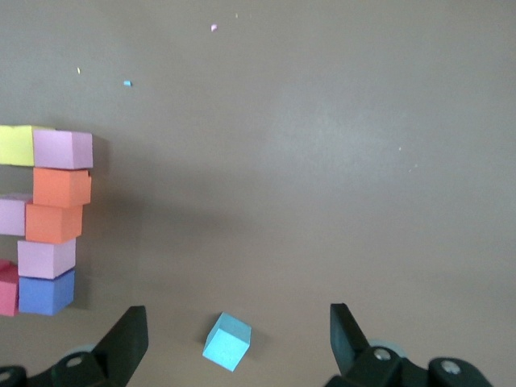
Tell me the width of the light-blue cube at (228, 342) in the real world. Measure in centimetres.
6.9 centimetres
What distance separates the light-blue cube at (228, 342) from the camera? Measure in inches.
20.8 inches
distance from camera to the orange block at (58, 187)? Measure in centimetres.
49.4 centimetres
